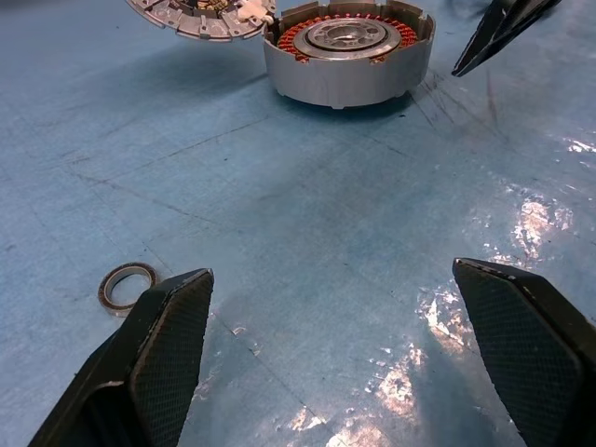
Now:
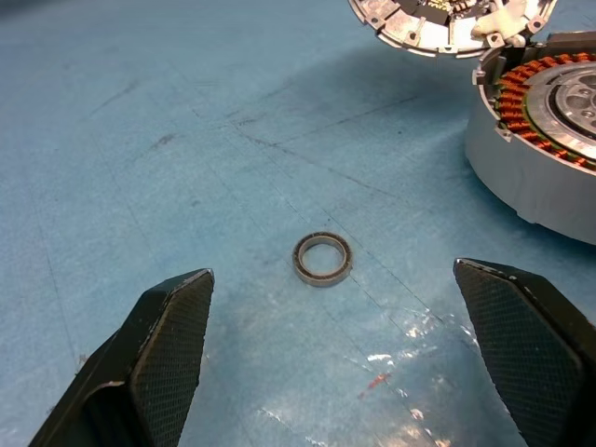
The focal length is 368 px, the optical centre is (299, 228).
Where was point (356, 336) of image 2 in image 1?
hidden
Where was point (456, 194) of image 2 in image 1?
[267, 212]
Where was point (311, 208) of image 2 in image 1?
[129, 240]
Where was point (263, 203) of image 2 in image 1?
[82, 240]
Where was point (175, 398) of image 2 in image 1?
on the gripper
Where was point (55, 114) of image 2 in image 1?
out of view
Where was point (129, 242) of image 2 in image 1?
out of view
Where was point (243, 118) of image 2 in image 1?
[77, 157]
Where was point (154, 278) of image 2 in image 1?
out of view
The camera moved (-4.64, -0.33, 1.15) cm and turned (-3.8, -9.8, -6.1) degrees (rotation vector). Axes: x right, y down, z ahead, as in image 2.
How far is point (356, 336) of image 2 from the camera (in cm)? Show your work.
Match in image 1: hidden, so can't triangulate
Depth ≈ 11.0 cm
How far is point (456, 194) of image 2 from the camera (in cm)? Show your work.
Match in image 1: (267, 212)
Lens distortion: small
Corrected for the turn = (267, 212) rotated by (3.8, 9.8, 6.1) degrees = (333, 187)
Disparity in x = 333 − 456 = -123 px
Pixels from centre = 333 − 299 = 34 px
Depth = (focal length × move right − pixels from centre × move ahead) ÷ disparity = (368 × (-4.64) − 34 × 1.15) ÷ (-123) = (-1707.52 − 39.1) ÷ (-123) = -1746.62 ÷ (-123) = 14.2 cm
